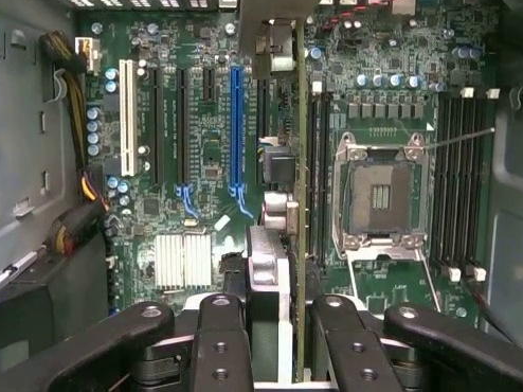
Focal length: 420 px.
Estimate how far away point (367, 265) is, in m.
0.34
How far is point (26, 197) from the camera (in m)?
0.24
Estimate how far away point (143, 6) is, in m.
0.30
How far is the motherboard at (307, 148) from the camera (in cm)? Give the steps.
True span ≈ 31.9 cm
Edge pixels: (88, 141), (490, 155)
Span in the image = √((490 − 88)² + (155 − 141)²) = 402 px
Distance from the camera = focal length × true span ÷ span in the image = 420 × 31.9 ÷ 402 = 33.3 cm
